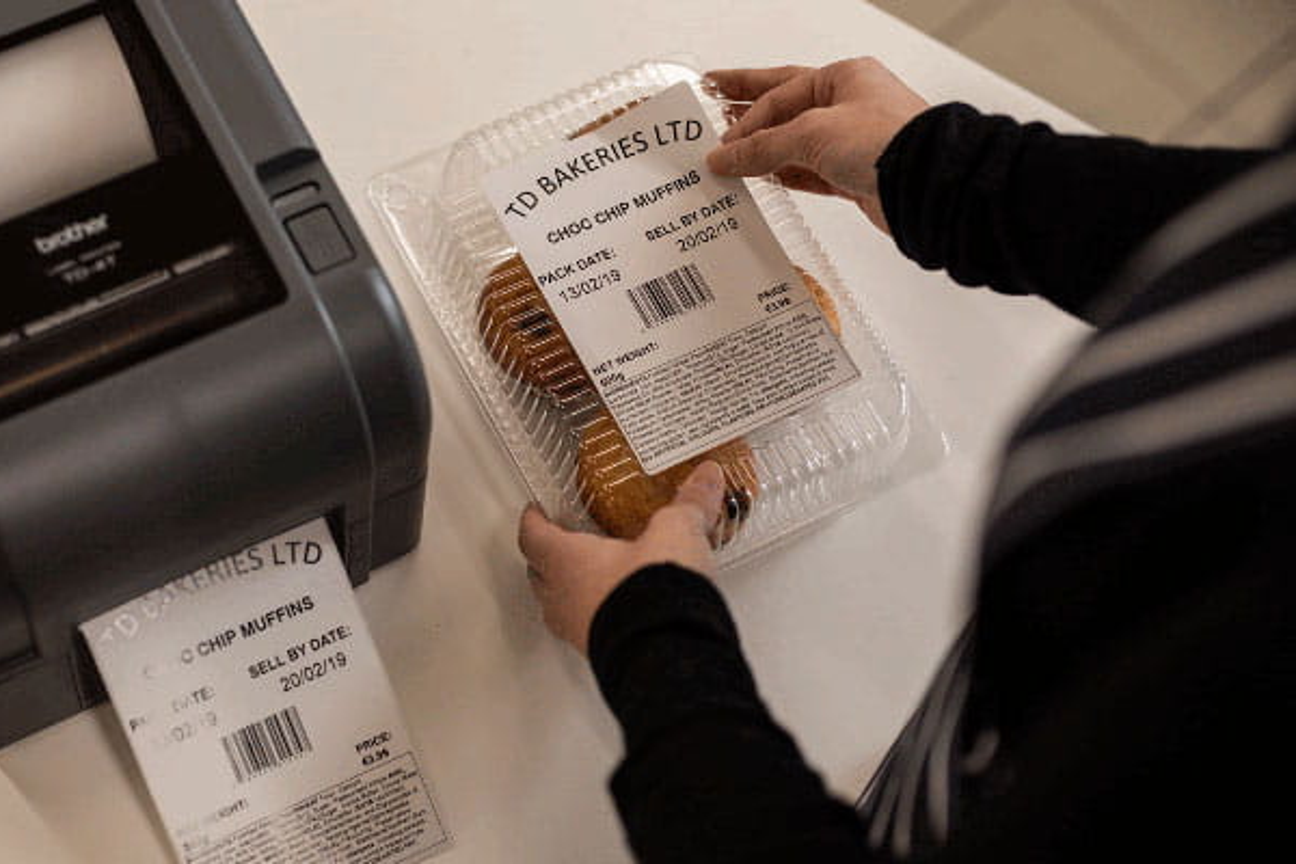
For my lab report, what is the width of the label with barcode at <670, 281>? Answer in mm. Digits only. 102
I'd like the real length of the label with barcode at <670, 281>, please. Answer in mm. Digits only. 151
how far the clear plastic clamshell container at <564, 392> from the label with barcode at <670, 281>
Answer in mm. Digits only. 67
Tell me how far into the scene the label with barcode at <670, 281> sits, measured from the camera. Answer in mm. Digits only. 1051
